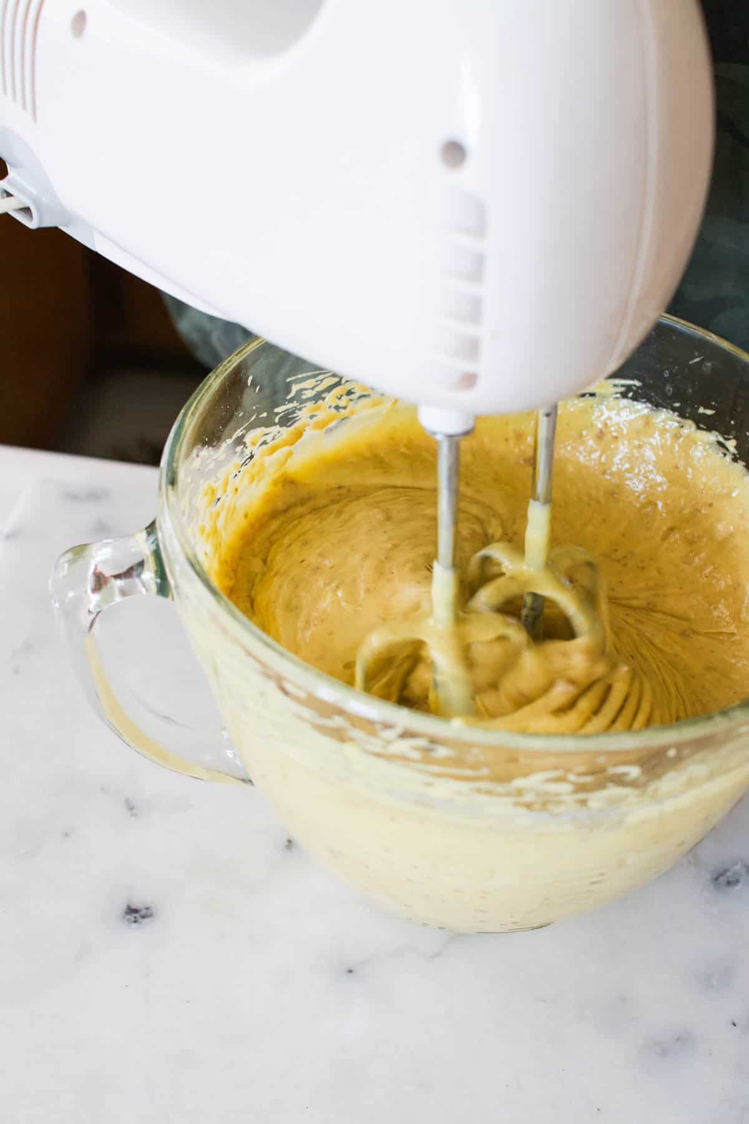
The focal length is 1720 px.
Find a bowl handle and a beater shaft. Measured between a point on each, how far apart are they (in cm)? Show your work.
Bowl handle: at (78, 622), depth ≈ 62.9 cm
Beater shaft: at (533, 521), depth ≈ 58.9 cm
Offset across the image ≈ 16.7 cm
Depth offset = 62.9 − 58.9 = 4.0 cm
Straight-line distance = √(offset across the image² + depth offset²) = √(16.7² + 4.0²) = 17.2 cm
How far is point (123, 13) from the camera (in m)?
0.490
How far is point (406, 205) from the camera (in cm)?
44.4
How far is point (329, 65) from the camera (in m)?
0.446
